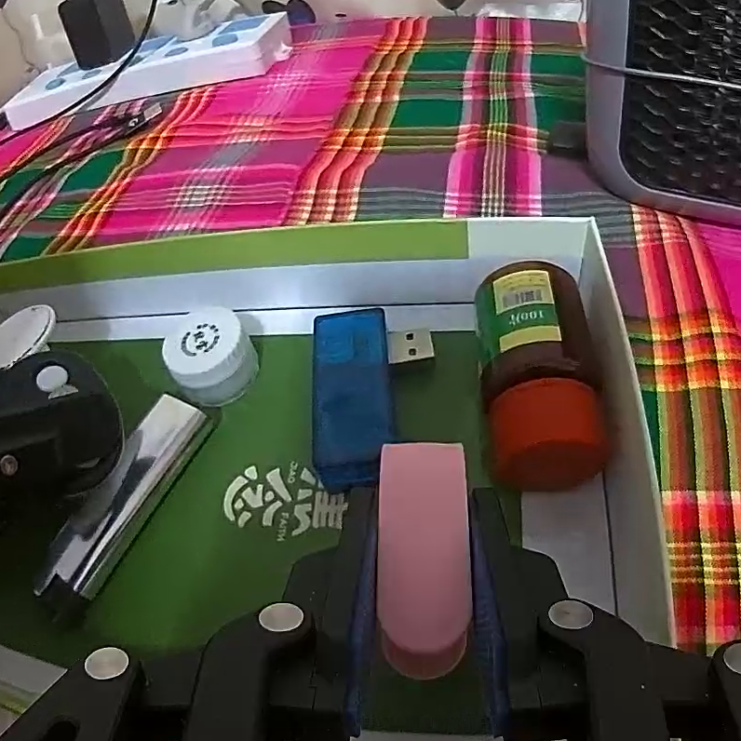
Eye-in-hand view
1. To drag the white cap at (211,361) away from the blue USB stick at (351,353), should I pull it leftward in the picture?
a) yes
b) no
a)
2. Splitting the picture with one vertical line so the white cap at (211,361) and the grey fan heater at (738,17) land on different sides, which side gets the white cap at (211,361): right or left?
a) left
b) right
a)
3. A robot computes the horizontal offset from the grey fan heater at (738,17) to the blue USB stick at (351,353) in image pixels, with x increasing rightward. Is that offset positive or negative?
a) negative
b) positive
a)
